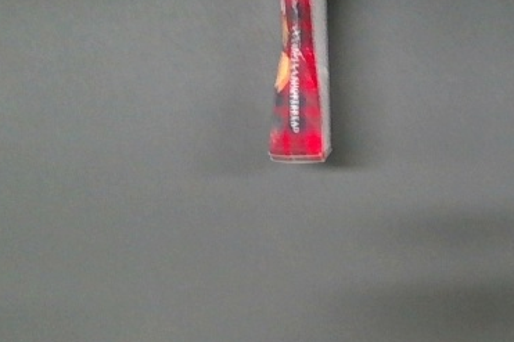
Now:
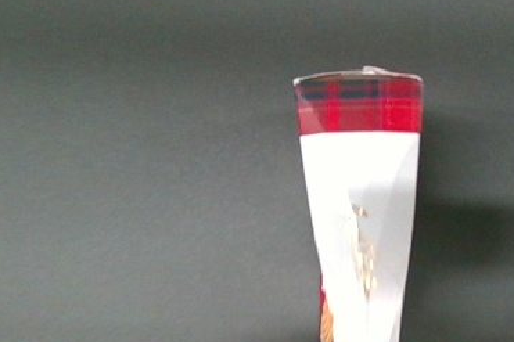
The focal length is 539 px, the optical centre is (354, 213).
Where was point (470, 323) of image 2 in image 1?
[365, 28]
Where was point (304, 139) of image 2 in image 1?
out of view
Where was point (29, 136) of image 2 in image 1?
out of view
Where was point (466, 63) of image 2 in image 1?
out of view
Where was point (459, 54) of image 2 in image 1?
out of view
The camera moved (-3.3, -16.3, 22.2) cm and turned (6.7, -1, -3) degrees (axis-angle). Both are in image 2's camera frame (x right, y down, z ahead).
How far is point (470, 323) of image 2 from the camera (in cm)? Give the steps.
In image 1: (365, 28)
Lens distortion: small
With the camera's turn undone = (365, 28) rotated by (-6.7, 1, 3) degrees = (382, 97)
Shift in y = 97 - 323 = -226 px
Pixels from centre = 97 - 213 = -116 px
Depth = (focal length · move down - pixels from centre · move ahead) / shift = (539 · (-16.3) - (-116) · 22.2) / (-226) = (-8785.7 - (-2575.2)) / (-226) = -6210.5 / (-226) = 27.5 cm
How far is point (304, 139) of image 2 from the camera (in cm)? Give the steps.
In image 1: out of view, so can't triangulate
Estimated depth ≈ 18.0 cm
